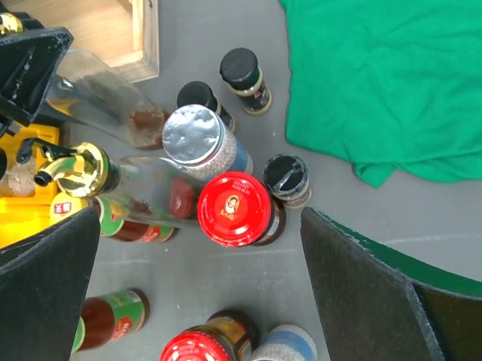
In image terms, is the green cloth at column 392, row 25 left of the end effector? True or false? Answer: false
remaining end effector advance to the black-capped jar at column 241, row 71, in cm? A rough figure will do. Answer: about 23 cm
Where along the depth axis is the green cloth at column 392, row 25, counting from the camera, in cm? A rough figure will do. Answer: about 41 cm
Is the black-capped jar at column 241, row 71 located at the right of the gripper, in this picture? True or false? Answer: true
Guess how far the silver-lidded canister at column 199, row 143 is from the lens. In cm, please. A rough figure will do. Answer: about 31 cm
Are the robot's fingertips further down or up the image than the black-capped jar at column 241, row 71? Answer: down
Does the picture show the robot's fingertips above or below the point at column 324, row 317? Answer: above
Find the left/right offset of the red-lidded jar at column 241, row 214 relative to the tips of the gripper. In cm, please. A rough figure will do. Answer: right 3 cm
